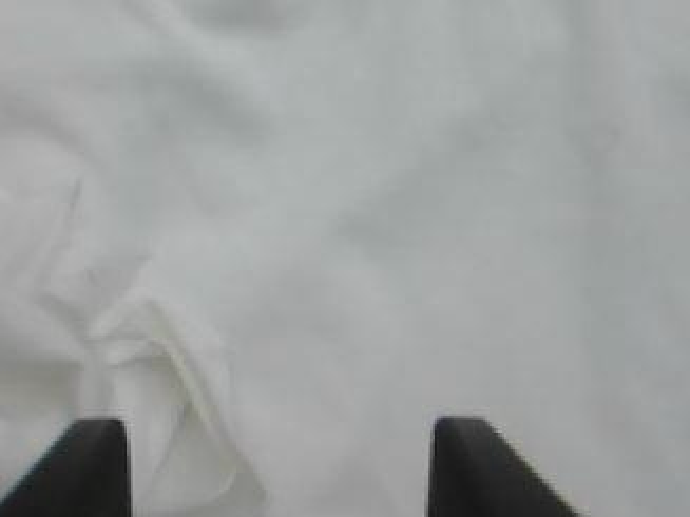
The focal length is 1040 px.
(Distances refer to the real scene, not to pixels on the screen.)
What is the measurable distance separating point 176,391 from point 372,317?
5.3 cm

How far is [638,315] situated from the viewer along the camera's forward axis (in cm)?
28.3

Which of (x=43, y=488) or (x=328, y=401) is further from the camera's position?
(x=328, y=401)

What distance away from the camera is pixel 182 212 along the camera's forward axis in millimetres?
259

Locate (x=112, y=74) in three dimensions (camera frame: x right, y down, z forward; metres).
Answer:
(-0.058, -0.046, 0.257)

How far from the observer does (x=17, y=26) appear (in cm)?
25.4

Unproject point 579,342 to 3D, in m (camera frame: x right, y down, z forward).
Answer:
(0.061, 0.022, 0.279)

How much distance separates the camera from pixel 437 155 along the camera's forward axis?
27.2cm

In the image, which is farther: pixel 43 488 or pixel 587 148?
pixel 587 148

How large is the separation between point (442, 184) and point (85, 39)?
9.8 centimetres

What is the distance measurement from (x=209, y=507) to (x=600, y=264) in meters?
0.119

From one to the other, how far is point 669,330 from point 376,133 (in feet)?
0.308

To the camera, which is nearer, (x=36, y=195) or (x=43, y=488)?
(x=43, y=488)

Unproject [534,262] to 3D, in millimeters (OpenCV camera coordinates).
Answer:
(50, 1, 277)

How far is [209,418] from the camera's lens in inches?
10.25

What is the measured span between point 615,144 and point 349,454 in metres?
0.108

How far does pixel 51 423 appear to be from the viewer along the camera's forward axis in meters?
0.250

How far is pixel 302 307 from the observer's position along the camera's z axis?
0.266m

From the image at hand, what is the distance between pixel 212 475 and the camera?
26.0 centimetres

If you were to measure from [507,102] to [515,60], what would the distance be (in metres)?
0.012

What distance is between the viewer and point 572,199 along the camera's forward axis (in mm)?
280
